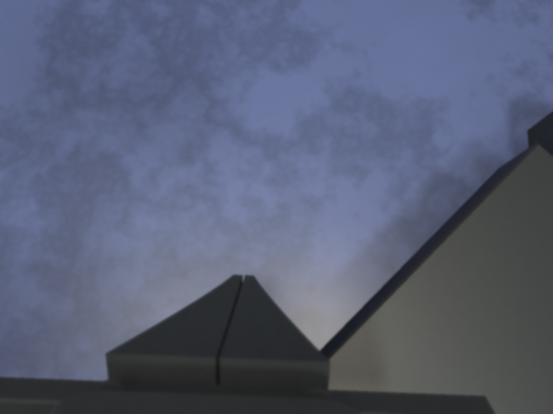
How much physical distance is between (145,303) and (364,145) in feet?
0.297

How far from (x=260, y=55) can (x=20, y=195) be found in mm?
97

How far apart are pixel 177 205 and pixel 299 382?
0.293 feet

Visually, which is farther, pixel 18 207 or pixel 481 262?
pixel 18 207

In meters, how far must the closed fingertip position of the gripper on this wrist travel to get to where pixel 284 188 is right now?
0.038

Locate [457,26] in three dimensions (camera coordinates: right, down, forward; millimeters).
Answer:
(68, -68, 174)

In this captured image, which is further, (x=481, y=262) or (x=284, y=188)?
(x=284, y=188)

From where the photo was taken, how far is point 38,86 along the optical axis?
0.549ft

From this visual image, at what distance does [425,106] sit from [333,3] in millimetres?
53

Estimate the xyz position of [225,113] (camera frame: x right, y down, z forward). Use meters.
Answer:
(-0.018, -0.033, 0.165)

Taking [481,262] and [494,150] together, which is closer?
[481,262]

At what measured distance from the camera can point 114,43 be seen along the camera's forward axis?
0.172 m

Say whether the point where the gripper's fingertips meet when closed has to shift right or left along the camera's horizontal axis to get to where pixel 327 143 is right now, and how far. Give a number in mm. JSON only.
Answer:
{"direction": "right", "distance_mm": 27}

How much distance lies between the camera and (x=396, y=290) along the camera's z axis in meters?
0.125

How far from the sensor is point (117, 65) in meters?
0.169

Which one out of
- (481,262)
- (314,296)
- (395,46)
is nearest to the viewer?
(481,262)

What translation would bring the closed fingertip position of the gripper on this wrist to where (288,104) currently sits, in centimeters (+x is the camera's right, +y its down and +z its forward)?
(1.4, -5.9, 2.9)

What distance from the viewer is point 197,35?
173mm

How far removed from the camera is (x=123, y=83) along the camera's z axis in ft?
0.550

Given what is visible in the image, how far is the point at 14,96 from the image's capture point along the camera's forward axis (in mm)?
166

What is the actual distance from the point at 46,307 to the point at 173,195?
5.4 centimetres

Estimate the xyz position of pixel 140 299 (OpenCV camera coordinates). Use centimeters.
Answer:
(-4.4, 3.0, 14.9)

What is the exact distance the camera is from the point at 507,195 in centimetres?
13.1

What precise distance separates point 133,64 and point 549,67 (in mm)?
152

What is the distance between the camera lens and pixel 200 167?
160mm

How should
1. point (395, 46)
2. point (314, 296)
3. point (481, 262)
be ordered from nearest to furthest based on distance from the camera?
1. point (481, 262)
2. point (314, 296)
3. point (395, 46)
